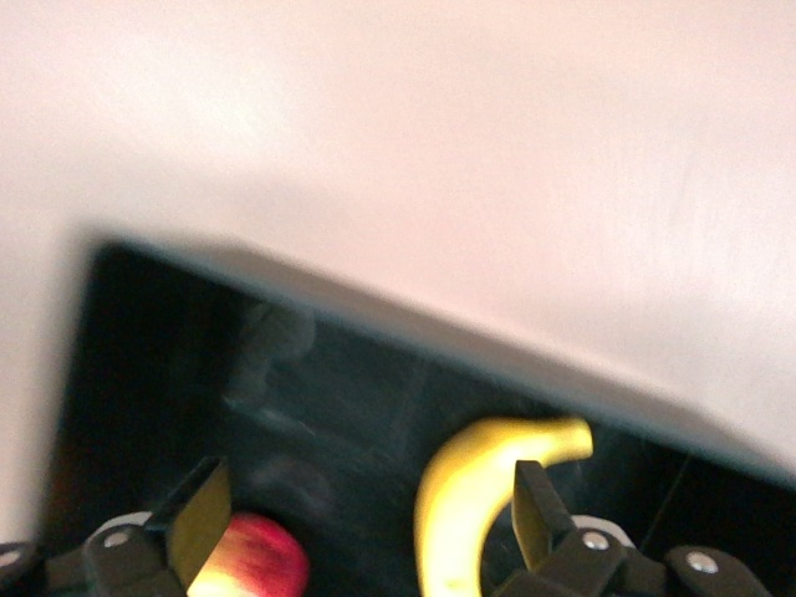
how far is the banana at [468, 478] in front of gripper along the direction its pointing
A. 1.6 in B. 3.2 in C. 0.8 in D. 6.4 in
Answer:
B
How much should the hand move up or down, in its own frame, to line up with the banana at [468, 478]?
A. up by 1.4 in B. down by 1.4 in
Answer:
B
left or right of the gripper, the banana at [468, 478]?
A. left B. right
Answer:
B
